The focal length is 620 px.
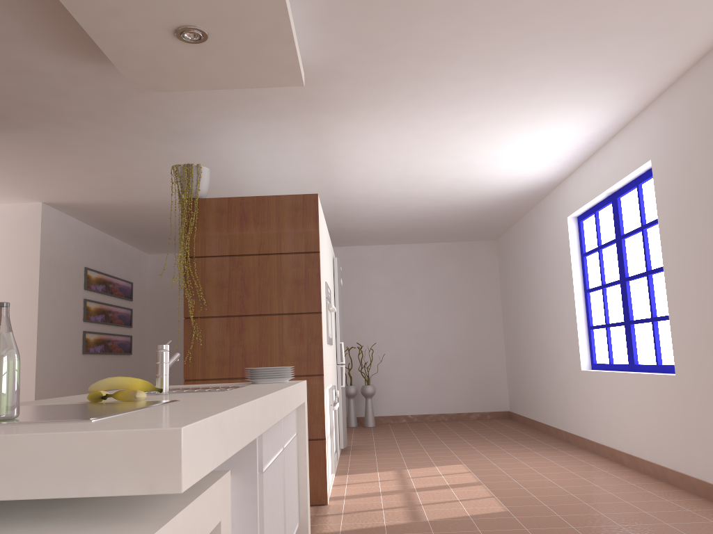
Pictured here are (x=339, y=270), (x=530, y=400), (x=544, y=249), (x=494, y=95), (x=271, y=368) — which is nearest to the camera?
(x=271, y=368)

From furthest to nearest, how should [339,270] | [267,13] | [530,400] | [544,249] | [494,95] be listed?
[530,400], [544,249], [339,270], [494,95], [267,13]

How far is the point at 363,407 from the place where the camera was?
8540 millimetres

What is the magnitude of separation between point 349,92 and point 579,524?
8.97ft

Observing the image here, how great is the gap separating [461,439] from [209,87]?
15.4ft

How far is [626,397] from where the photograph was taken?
4691 millimetres

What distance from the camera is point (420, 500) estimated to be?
12.7 feet

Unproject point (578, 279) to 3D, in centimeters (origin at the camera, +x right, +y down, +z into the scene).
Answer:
(207, 11, 576)

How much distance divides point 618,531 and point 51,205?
18.2 feet

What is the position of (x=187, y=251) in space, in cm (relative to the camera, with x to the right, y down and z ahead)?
(-109, -10, 400)

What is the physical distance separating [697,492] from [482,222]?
4356 mm

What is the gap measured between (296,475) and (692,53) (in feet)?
10.1

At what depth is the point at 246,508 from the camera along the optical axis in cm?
191

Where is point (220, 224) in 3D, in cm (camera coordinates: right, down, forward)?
(-91, -28, 411)

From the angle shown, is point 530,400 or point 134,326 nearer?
point 530,400

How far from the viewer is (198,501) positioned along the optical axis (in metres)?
1.18

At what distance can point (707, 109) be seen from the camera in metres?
3.46

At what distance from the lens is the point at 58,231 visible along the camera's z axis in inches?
245

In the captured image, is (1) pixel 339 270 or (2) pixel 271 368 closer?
(2) pixel 271 368

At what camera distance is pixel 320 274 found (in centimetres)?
406

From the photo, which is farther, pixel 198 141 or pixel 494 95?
pixel 198 141

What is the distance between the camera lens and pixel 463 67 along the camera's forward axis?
349 cm

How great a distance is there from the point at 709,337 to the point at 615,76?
5.32ft
